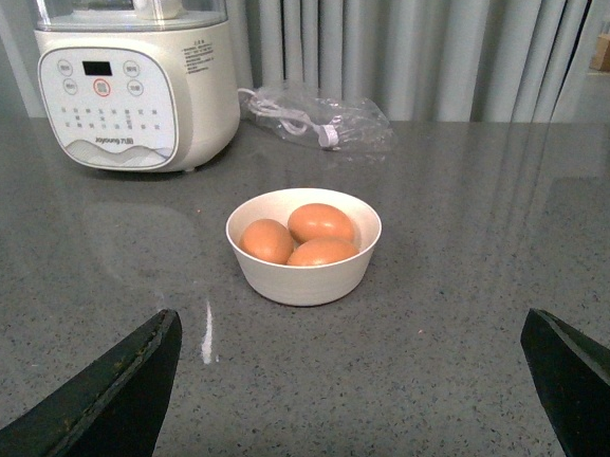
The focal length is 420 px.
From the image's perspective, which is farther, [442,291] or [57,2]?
[57,2]

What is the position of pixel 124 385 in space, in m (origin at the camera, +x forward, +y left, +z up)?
(0.077, 0.033, -0.029)

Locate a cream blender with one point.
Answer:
(134, 68)

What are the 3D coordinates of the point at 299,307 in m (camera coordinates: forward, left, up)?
(0.310, 0.004, -0.058)

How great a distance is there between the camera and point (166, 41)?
42.7 cm

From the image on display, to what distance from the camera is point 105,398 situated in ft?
0.237

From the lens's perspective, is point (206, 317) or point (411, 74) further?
point (411, 74)

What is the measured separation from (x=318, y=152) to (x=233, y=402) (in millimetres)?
403

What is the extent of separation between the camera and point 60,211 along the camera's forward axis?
1.457 feet

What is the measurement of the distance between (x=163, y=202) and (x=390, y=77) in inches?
17.34

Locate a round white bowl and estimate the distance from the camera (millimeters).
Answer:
(305,274), 279 millimeters

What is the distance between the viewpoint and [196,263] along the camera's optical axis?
1.173 ft

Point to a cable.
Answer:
(328, 135)

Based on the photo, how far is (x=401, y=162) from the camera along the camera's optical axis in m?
0.554

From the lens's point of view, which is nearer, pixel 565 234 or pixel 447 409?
pixel 447 409

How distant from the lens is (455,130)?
670 mm

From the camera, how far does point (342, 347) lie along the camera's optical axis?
0.275m

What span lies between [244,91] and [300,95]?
0.096m

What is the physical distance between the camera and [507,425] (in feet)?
0.737

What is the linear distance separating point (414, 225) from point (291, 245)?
5.74 inches
